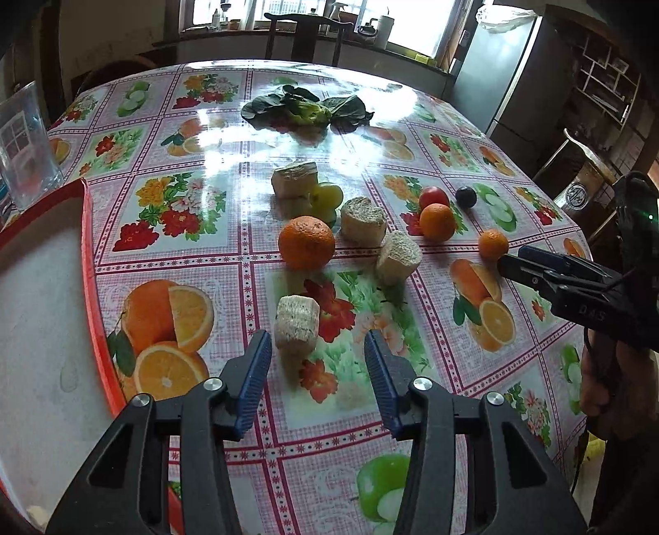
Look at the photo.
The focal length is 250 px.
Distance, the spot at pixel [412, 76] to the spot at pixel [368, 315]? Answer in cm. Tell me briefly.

Straight line: 175 cm.

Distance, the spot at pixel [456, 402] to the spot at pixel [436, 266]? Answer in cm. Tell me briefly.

Straight line: 15 cm.

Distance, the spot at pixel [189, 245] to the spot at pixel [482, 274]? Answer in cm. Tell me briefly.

Straight line: 25 cm.

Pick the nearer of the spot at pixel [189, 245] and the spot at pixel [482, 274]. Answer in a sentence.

The spot at pixel [189, 245] is in front.

